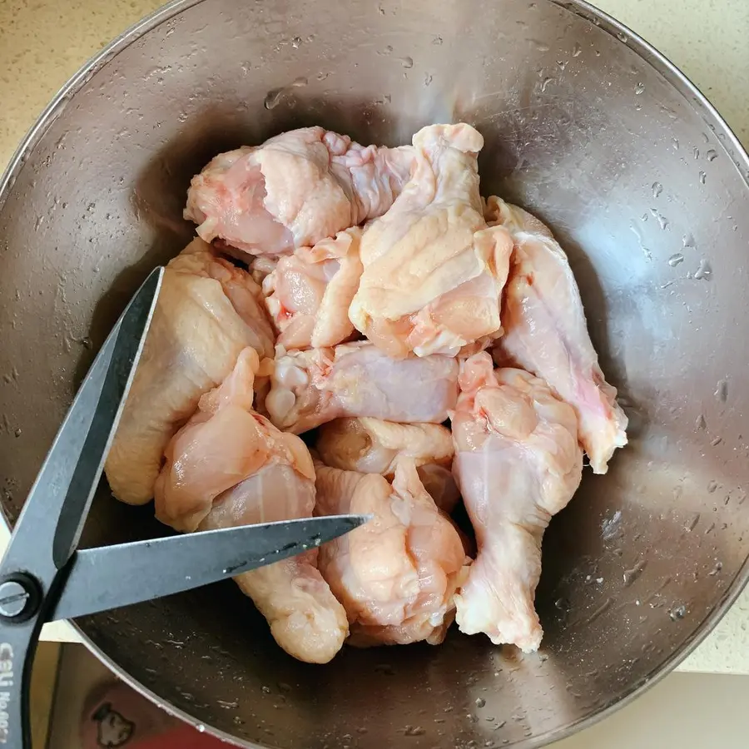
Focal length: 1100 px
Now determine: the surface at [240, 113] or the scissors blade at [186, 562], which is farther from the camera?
the surface at [240, 113]
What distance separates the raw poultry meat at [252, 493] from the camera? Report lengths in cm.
35.9 centimeters
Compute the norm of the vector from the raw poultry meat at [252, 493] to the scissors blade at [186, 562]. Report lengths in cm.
5.1 centimeters
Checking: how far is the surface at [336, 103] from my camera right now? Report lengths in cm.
40.3 centimeters
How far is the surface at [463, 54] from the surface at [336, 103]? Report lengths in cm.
4.9 centimeters
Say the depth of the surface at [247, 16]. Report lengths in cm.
37.0 centimeters
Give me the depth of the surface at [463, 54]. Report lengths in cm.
39.2 centimeters
